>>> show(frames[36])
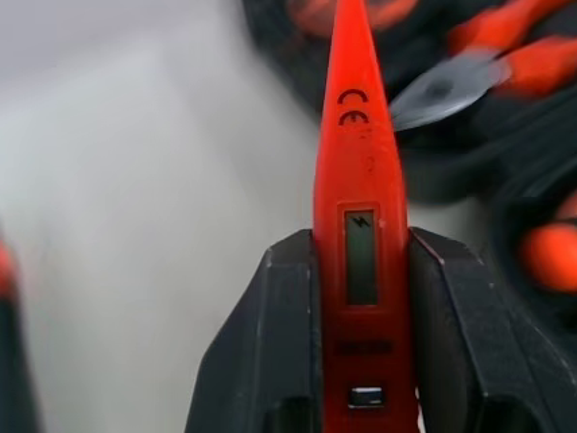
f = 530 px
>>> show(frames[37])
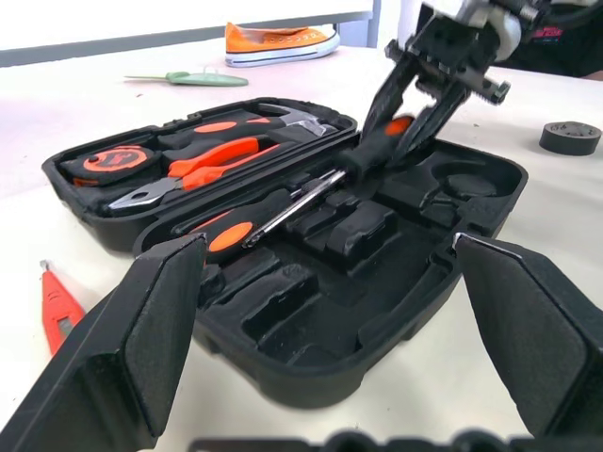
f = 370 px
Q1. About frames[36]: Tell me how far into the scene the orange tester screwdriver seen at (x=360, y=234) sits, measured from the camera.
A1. About 8.7 centimetres

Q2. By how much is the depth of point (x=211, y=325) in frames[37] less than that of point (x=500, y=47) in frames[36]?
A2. 4.3 centimetres

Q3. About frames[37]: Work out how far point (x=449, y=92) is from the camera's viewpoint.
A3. About 25.8 centimetres

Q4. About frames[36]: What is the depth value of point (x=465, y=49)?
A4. About 18.8 centimetres

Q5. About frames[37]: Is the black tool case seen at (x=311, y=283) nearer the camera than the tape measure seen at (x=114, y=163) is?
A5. Yes

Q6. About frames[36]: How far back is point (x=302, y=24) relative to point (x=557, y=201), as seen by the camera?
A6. About 4.2 centimetres

